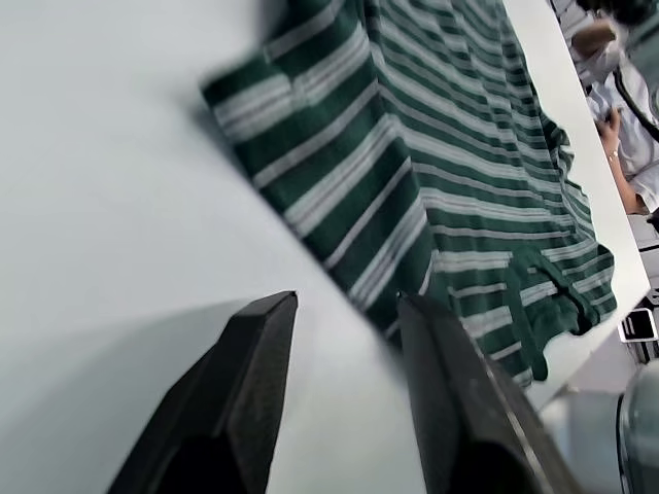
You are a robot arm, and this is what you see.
The distance from the camera to the spot at pixel (610, 272) is 35.2 cm.
The spot at pixel (141, 135) has a depth from the camera of 9.9 cm.
The z-distance from the camera to the spot at pixel (293, 298) is 9.5 cm.
In this image, the depth of the spot at pixel (65, 244) is roughly 8.4 cm.
The image puts the spot at pixel (112, 59) at a depth of 9.8 cm.
The depth of the spot at pixel (192, 171) is 10.6 cm.
